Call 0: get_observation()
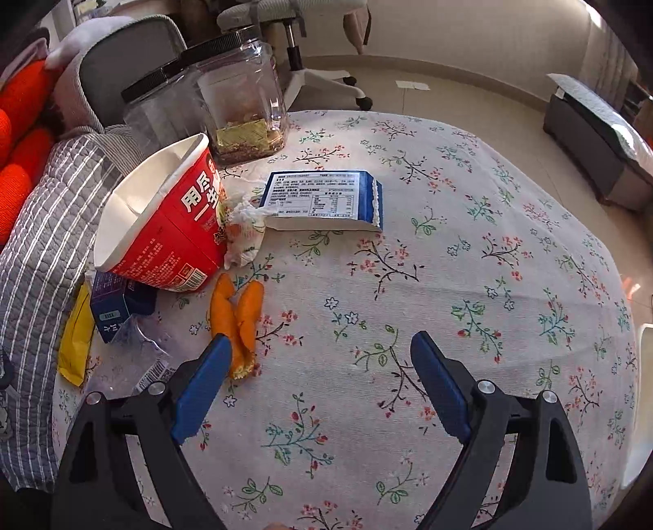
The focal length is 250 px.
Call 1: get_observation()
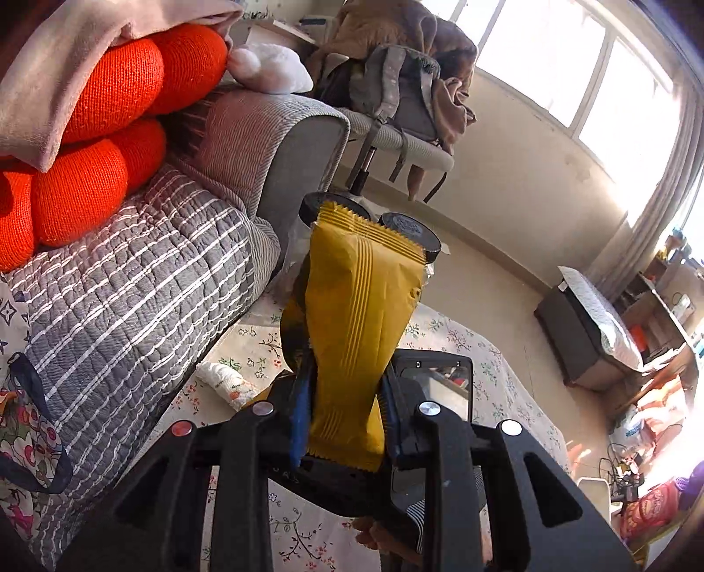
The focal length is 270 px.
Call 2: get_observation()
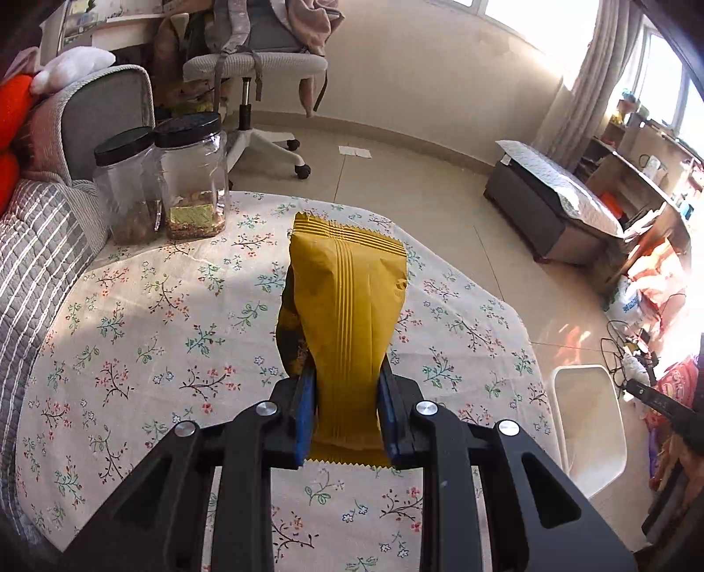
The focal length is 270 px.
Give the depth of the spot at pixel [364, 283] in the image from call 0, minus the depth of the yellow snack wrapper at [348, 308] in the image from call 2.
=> 80mm.
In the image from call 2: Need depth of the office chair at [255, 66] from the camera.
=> 538mm.
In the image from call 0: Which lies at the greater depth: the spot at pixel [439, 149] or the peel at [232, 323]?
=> The spot at pixel [439, 149].
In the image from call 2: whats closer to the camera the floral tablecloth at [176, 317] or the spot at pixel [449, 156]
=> The floral tablecloth at [176, 317].
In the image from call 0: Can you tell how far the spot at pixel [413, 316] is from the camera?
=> 161mm.
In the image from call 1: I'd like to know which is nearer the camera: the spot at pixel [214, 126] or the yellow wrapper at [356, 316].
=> The yellow wrapper at [356, 316].
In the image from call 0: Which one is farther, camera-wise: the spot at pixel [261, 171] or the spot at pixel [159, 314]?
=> The spot at pixel [261, 171].
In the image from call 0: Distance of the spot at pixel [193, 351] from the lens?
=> 166mm.
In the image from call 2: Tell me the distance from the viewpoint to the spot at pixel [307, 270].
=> 104mm.
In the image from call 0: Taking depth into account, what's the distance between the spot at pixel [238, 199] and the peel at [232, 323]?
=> 96mm.
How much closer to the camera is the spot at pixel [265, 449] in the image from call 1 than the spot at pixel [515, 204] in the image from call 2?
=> 1001mm.
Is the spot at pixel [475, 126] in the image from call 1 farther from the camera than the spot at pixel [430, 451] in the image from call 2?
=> Yes.
